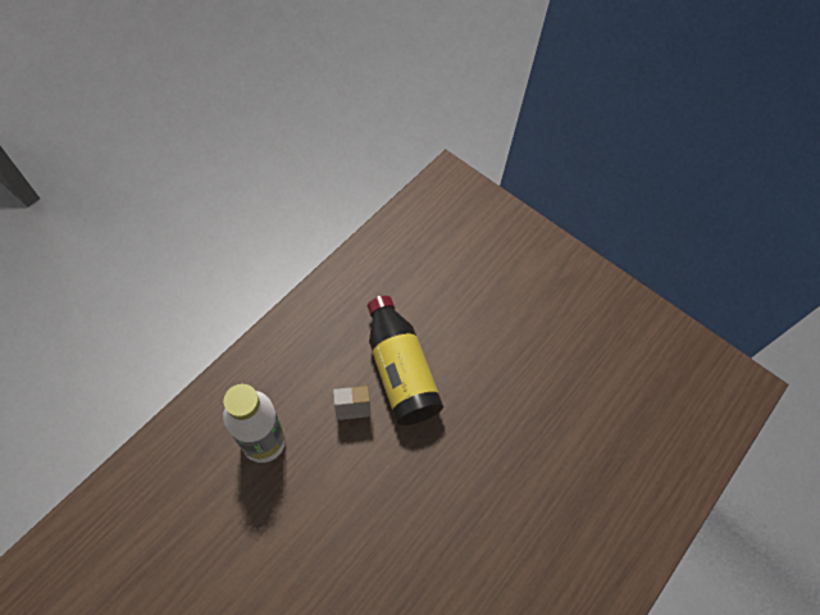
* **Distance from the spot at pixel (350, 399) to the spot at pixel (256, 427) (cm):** 10.9
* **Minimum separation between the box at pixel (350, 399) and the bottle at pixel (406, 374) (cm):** 1.9
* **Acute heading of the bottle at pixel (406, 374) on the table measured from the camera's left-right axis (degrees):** 71
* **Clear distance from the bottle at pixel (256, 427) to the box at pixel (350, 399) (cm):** 5.8
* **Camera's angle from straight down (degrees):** 27
